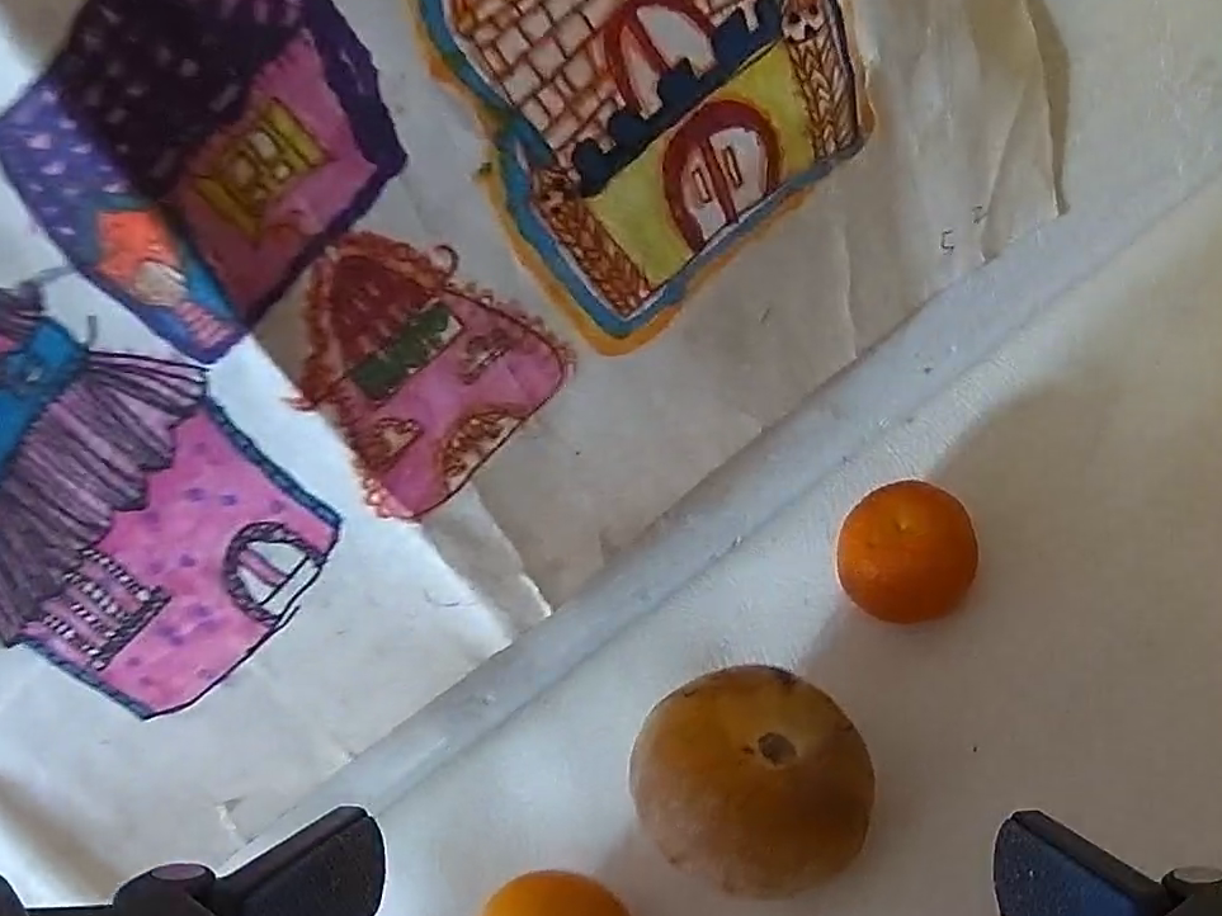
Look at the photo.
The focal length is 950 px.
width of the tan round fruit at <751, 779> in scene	4.8 cm
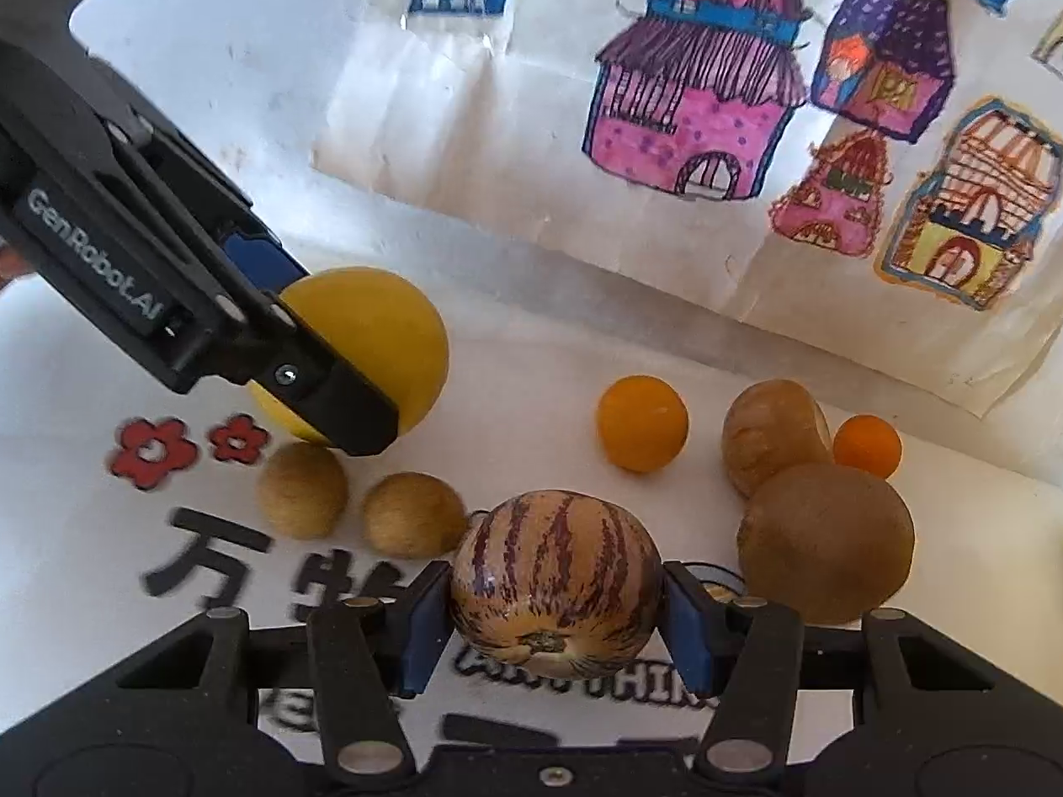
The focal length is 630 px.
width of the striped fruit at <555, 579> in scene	4.4 cm
